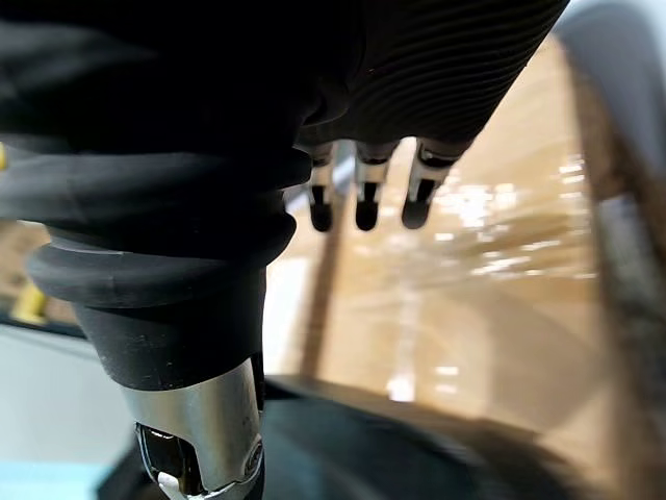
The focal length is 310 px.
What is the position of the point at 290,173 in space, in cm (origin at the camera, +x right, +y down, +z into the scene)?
(-0.7, -1.8, 6.2)

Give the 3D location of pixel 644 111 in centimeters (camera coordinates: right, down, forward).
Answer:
(14.7, -7.1, 13.9)

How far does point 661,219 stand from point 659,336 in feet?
0.163

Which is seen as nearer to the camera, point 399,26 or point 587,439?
point 399,26

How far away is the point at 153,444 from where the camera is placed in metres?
0.072

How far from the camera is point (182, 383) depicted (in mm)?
67

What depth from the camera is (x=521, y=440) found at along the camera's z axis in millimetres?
116

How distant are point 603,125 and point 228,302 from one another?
0.185m

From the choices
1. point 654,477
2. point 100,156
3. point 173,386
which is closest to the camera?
point 100,156

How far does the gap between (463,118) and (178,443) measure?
4.20 inches

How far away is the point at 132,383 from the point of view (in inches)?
2.61

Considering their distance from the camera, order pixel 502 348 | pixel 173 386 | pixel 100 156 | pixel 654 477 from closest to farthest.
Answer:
pixel 100 156 < pixel 173 386 < pixel 654 477 < pixel 502 348

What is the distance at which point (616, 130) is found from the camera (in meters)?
0.145

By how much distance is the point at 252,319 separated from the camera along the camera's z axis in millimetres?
71

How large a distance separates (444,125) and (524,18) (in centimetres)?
2.8

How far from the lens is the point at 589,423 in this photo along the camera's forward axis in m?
0.104

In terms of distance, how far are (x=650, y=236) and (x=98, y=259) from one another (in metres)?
0.182

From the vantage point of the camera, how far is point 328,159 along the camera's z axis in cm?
11.9

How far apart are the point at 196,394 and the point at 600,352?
0.132 meters

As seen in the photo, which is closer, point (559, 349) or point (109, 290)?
point (109, 290)

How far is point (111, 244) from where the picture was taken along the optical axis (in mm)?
52

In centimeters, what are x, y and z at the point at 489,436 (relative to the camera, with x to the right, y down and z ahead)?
(6.5, 6.8, 12.4)

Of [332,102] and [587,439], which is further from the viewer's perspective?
[587,439]
